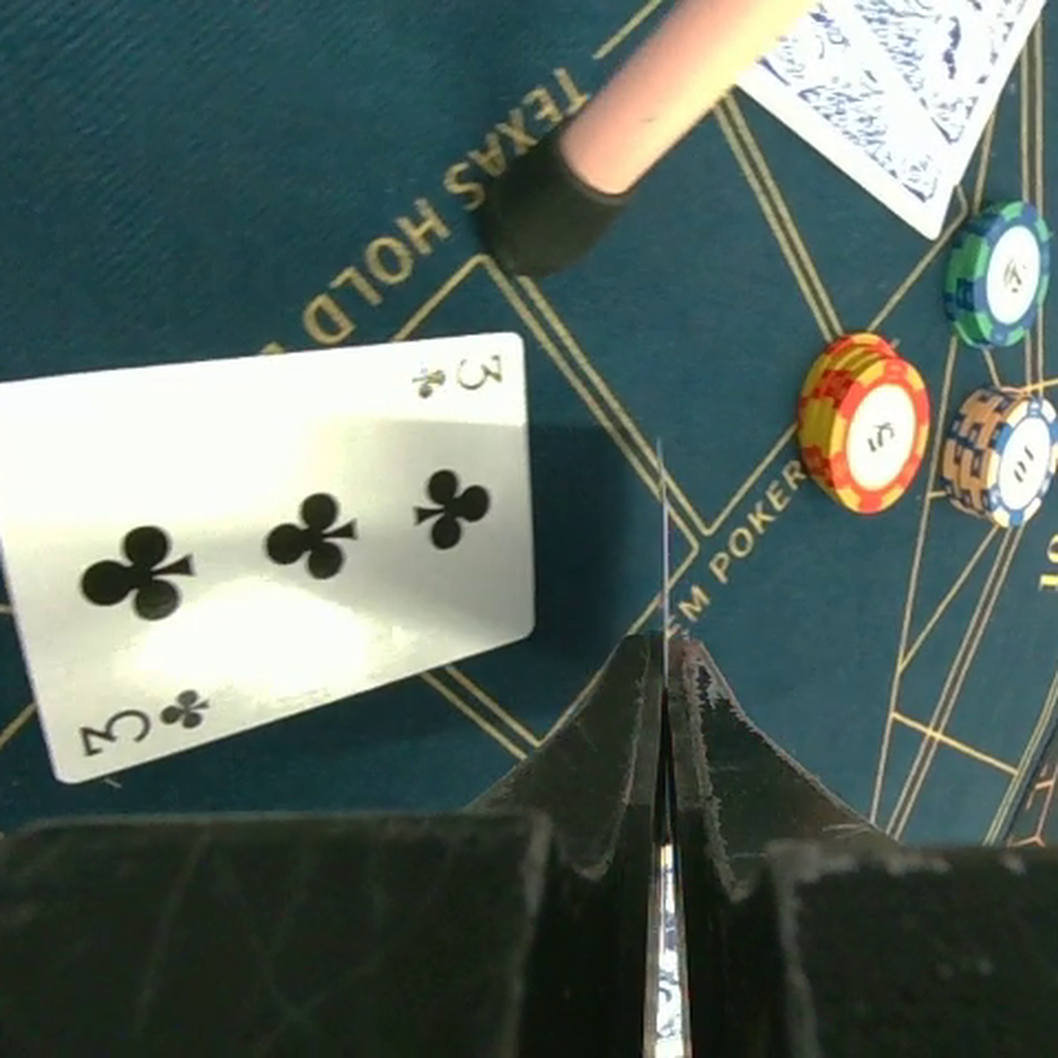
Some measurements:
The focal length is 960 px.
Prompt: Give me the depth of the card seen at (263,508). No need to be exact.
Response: 16 centimeters

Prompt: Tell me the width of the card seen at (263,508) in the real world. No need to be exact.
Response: 6 centimeters

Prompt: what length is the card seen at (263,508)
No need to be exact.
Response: 9 centimeters

